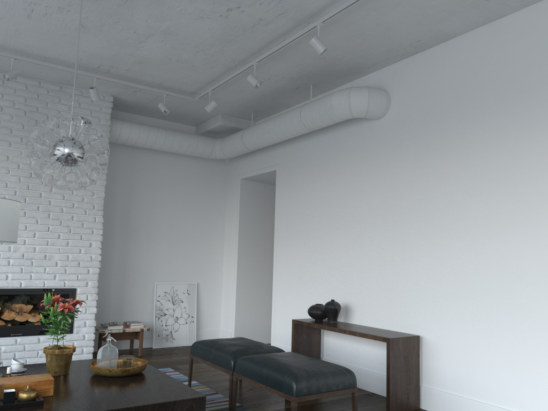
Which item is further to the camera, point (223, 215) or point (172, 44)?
point (223, 215)

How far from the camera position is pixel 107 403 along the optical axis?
2.63 metres

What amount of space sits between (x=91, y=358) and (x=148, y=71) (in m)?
3.35

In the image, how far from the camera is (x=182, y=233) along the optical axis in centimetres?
694

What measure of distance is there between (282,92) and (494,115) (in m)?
2.56

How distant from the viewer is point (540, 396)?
10.9 feet

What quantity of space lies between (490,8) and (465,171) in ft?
4.20

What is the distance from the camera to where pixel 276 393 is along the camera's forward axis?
3341 millimetres

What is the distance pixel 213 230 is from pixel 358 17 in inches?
164

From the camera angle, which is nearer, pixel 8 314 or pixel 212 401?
pixel 212 401

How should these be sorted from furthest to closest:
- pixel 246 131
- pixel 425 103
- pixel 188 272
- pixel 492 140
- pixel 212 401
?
pixel 188 272, pixel 246 131, pixel 425 103, pixel 212 401, pixel 492 140

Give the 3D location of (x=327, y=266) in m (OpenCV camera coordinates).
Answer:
(0.59, 0.68, 5.29)

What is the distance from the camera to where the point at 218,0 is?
3705 millimetres

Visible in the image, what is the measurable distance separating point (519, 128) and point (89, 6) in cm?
353

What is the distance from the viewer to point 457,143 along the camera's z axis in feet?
13.3

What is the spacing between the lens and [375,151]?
4.84m

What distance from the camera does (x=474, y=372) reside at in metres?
3.74

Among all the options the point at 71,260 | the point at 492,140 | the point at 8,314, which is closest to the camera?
the point at 492,140

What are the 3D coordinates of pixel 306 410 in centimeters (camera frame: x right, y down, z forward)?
(27, 170, 395)

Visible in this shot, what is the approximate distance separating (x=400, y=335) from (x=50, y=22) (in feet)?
13.4

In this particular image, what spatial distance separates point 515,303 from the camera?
3516 millimetres

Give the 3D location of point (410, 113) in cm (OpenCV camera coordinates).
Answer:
(130, -88, 452)
